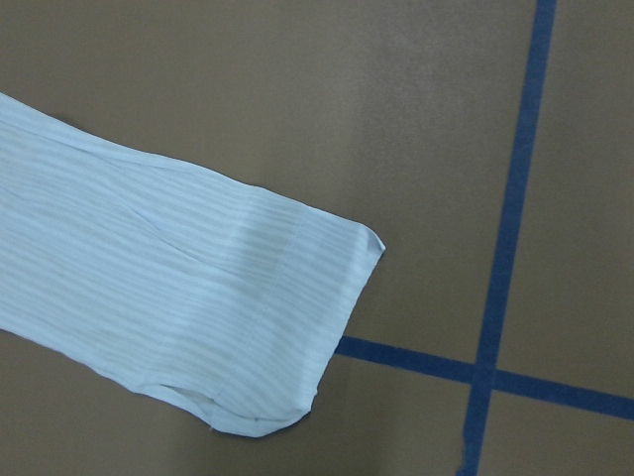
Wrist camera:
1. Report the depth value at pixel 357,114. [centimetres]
24.4
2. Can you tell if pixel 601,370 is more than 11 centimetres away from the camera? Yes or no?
yes
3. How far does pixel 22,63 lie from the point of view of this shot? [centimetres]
26.8
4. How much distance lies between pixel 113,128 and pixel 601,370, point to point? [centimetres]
28.4
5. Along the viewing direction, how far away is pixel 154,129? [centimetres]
25.5
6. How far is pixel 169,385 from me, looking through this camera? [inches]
9.4
